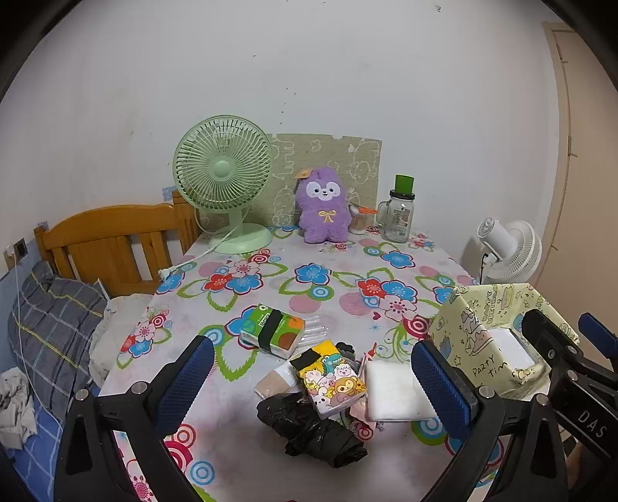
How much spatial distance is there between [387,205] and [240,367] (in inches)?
21.26

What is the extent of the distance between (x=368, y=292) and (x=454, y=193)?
0.599 meters

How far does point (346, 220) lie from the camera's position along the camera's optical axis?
61.2cm

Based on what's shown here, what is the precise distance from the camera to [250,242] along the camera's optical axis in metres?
0.570

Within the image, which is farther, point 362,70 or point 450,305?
point 362,70

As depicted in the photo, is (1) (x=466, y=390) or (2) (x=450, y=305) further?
(2) (x=450, y=305)

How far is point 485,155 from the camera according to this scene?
0.649 metres

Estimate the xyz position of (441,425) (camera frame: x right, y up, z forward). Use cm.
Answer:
(14.8, -17.7, 19.7)

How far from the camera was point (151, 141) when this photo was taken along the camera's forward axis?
1.733 ft

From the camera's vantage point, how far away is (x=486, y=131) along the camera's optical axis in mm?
601

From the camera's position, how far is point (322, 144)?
0.617 meters

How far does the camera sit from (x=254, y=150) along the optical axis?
425mm

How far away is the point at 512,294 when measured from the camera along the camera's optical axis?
279 mm

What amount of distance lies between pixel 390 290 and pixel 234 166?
387mm

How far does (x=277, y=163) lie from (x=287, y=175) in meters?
0.049

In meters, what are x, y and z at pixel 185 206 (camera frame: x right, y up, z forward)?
(-0.369, 0.186, 0.606)

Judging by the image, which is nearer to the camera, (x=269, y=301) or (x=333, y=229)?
(x=269, y=301)
